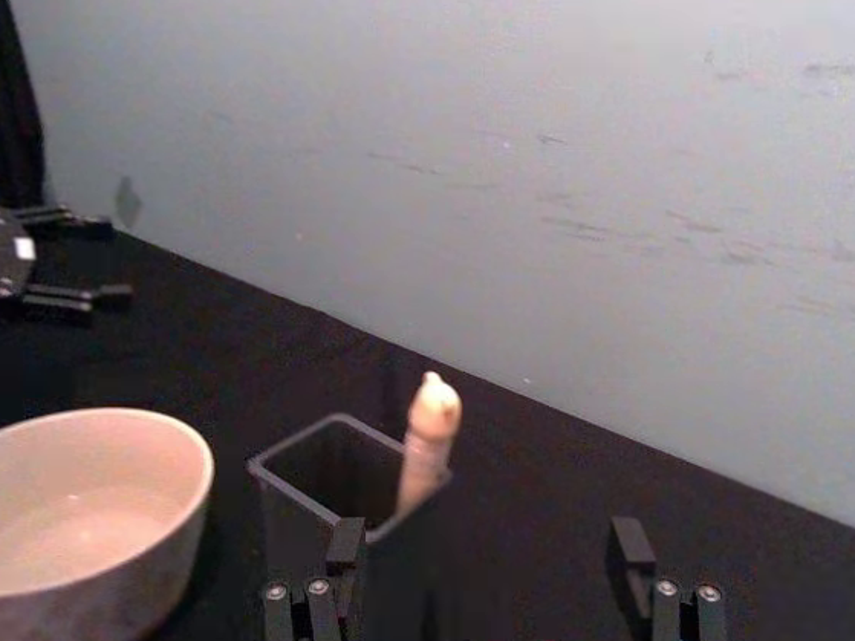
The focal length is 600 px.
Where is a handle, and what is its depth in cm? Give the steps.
Position in the image: (429, 445)
Opposite edges: (403, 457), (451, 473)
Size in the image = √((451 - 403)² + (473 - 457)²) = 51 px
Actual size ≈ 2.0 cm
Distance = focal length · actual size / size in the image = 600 · 2.0 / 51 = 23.5 cm
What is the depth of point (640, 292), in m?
0.459
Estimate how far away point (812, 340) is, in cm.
40.3
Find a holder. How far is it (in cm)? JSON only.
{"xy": [318, 485], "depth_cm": 26.4}
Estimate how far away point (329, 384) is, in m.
0.520
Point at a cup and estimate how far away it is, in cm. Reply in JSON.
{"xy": [113, 592], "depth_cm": 25.1}
